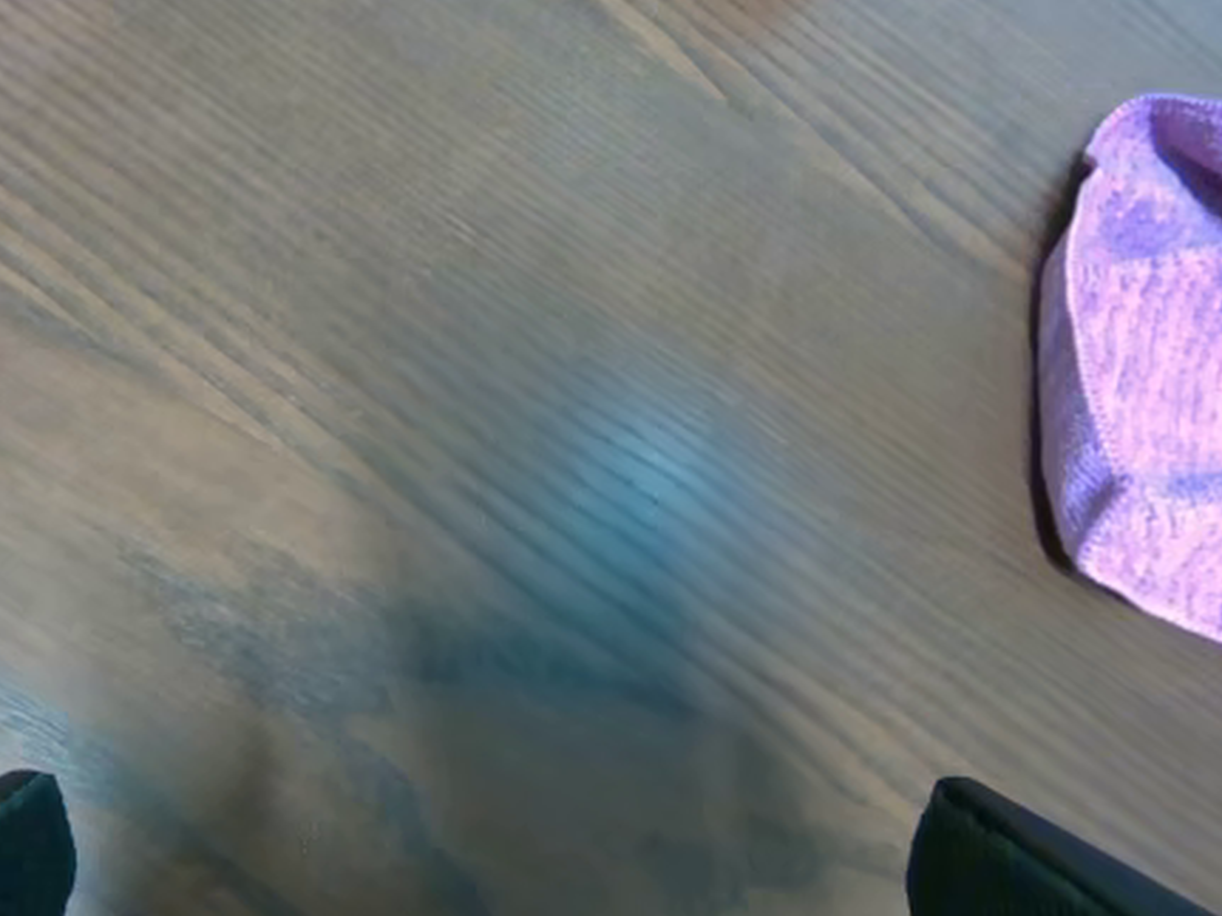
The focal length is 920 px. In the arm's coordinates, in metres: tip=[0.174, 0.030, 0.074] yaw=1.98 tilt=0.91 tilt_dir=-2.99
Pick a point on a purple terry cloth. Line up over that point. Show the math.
Purple terry cloth: pixel (1209, 341)
Going straight down, the gripper lands at: (329, 858)
Offset right in the picture ≈ 0.266 m
Offset up in the picture ≈ 0.157 m
Picture right, in the arm's axes = (cos(yaw), sin(yaw)) = (cos(1.98), sin(1.98)) = (-0.398, 0.917)
Picture up, in the arm's axes = (-sin(yaw), cos(yaw)) = (-0.917, -0.398)
Move = offset right * picture right + offset up * picture up = 0.266 * (-0.398, 0.917) + 0.157 * (-0.917, -0.398) = (-0.250, 0.181) m
New position = tip + move = (0.174, 0.030) + (-0.250, 0.181) = (-0.076, 0.211) m
Distance to move = sqrt((-0.250)^2 + 0.181^2) = 0.309 m
Lined up already (within 0.02 m)? 0.309 >= 0.02, so no
